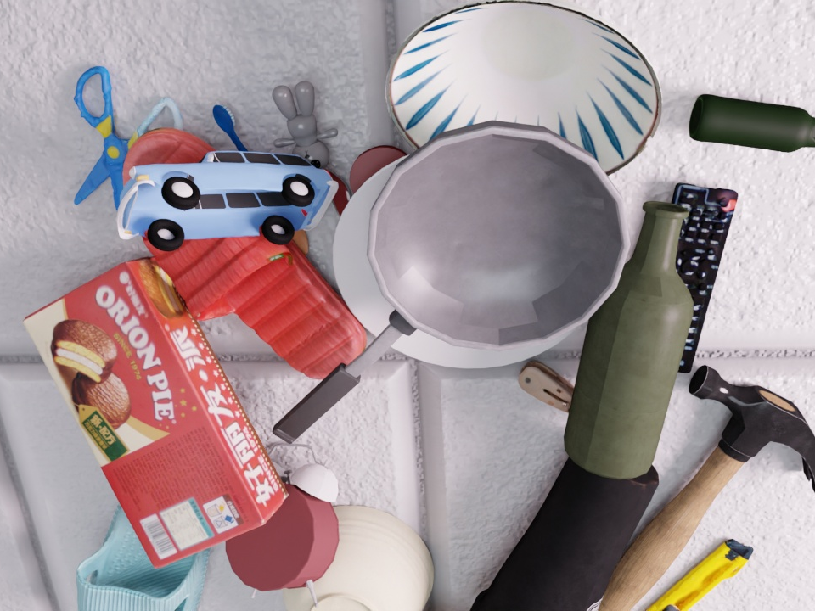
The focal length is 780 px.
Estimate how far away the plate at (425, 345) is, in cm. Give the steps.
Edge pixels: (357, 190), (538, 355)
Real size across the line of sight ≈ 18.9 cm
Size in pixels = √((538 − 357)² + (355 − 190)²) = 245 px
Distance from the camera = focal length × real size ÷ size in pixels = 780 × 18.9 ÷ 245 = 60.2 cm
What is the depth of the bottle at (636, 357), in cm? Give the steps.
Edge pixels: (669, 203), (601, 476)
Real size across the line of sight ≈ 21.0 cm
Size in pixels = √((669 − 601)² + (476 − 203)²) = 281 px
Distance from the camera = focal length × real size ÷ size in pixels = 780 × 21.0 ÷ 281 = 58.3 cm
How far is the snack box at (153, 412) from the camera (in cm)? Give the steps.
Edge pixels: (88, 281), (225, 539)
Real size across the line of sight ≈ 24.3 cm
Size in pixels = √((225 − 88)² + (539 − 281)²) = 292 px
Distance from the camera = focal length × real size ÷ size in pixels = 780 × 24.3 ÷ 292 = 64.9 cm
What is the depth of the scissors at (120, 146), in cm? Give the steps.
Edge pixels: (87, 69), (87, 198)
Real size across the line of sight ≈ 10.2 cm
Size in pixels = 198 − 69 = 129 px
Distance from the camera = focal length × real size ÷ size in pixels = 780 × 10.2 ÷ 129 = 61.7 cm
